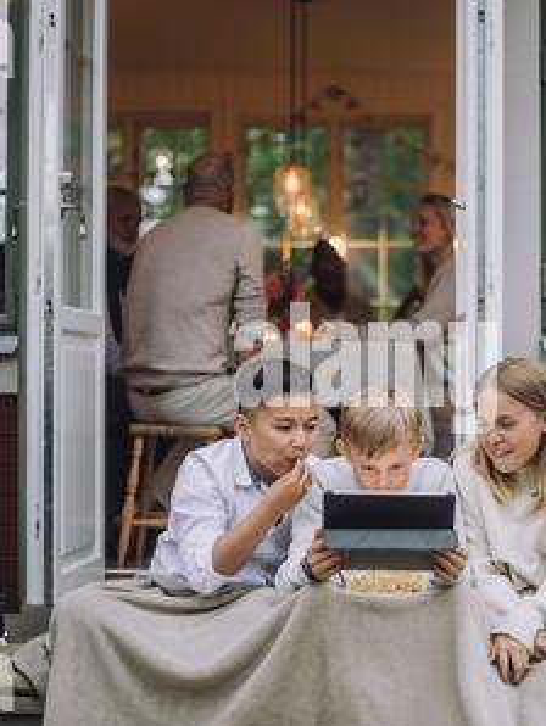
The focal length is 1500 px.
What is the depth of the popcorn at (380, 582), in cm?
317.2
